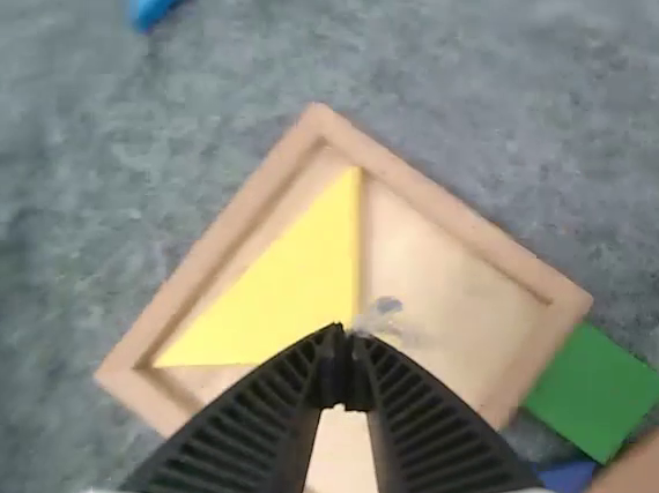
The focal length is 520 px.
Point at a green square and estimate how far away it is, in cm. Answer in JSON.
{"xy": [592, 388], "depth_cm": 17.8}
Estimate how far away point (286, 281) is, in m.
0.19
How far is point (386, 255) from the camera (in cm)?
19.2
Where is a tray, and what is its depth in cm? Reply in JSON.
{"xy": [206, 251], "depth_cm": 19.6}
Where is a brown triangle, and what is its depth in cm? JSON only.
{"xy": [653, 477], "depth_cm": 17.1}
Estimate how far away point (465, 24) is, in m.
0.21
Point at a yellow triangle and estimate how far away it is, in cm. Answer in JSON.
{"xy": [283, 286], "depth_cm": 19.4}
